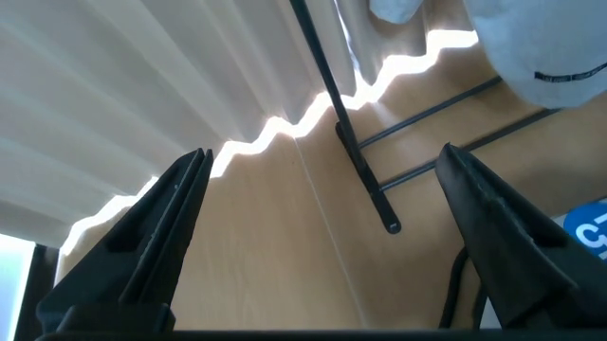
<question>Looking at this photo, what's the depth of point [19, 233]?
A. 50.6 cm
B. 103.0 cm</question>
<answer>B</answer>
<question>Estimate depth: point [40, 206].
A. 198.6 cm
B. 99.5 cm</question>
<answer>B</answer>
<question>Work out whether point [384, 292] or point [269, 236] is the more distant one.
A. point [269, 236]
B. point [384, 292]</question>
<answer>A</answer>
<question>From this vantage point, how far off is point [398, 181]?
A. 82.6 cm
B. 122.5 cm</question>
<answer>A</answer>
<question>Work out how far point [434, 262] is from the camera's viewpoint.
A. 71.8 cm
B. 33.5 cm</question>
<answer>A</answer>
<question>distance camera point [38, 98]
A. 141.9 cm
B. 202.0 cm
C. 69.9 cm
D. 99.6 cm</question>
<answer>C</answer>
